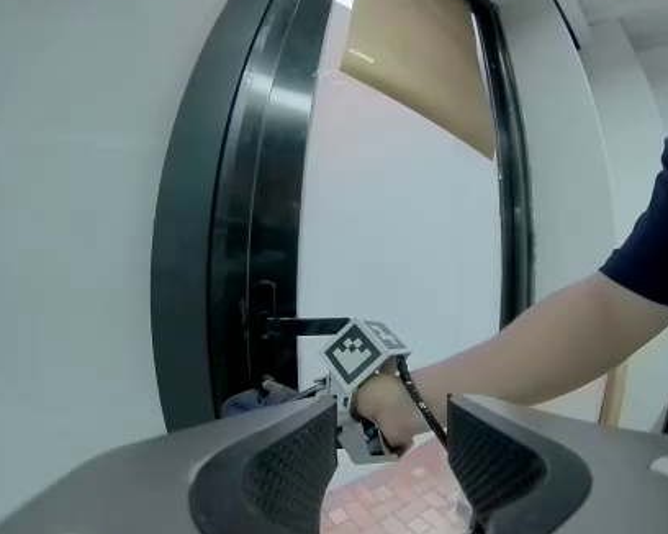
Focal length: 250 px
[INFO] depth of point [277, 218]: 35.9 cm
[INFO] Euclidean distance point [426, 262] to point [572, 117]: 79.6 cm
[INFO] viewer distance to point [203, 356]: 26.8 cm
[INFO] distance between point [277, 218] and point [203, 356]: 20.4 cm
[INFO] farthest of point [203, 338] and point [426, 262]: point [426, 262]
